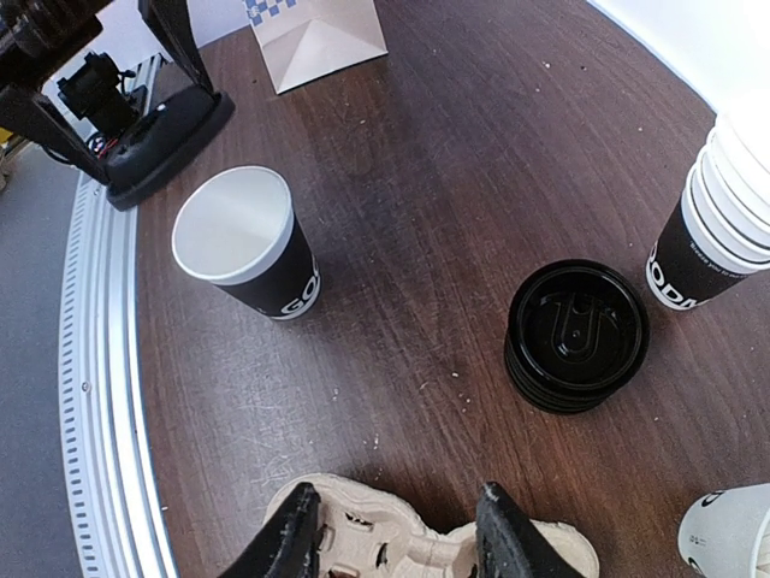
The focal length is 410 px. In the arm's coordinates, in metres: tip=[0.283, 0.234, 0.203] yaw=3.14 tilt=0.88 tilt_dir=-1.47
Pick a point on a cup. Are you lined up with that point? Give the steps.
Cup: pixel (238, 240)
Going straight down, the gripper lands at: (432, 484)
Gap right in the picture ≈ -0.106 m
Gap up in the picture ≈ 0.142 m
Picture right, in the arm's axes = (cos(yaw), sin(yaw)) = (cos(3.14), sin(3.14)) = (-1.000, 0.002)
Picture up, in the arm's axes = (-sin(yaw), cos(yaw)) = (-0.002, -1.000)
Move = gap right × picture right + gap up × picture up = -0.106 × (-1.000, 0.002) + 0.142 × (-0.002, -1.000) = (0.106, -0.142) m
Goal = tip + move = (0.283, 0.234) + (0.106, -0.142) = (0.389, 0.092) m
Length of the move = √(0.106² + (-0.142)²) = 0.177 m
Lined up (within 0.02 m)? 0.177 ≥ 0.02, so no
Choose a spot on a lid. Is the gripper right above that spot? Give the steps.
Lid: pixel (579, 325)
Going straight down, the gripper lands at: (432, 484)
Gap right in the picture ≈ 0.101 m
Gap up in the picture ≈ 0.090 m
Picture right, in the arm's axes = (cos(yaw), sin(yaw)) = (cos(3.14), sin(3.14)) = (-1.000, 0.002)
Picture up, in the arm's axes = (-sin(yaw), cos(yaw)) = (-0.002, -1.000)
Move = gap right × picture right + gap up × picture up = 0.101 × (-1.000, 0.002) + 0.090 × (-0.002, -1.000) = (-0.101, -0.090) m
Goal = tip + move = (0.283, 0.234) + (-0.101, -0.090) = (0.182, 0.144) m
Length of the move = √((-0.101)² + (-0.090)²) = 0.135 m
Lined up (within 0.02 m)? 0.135 ≥ 0.02, so no
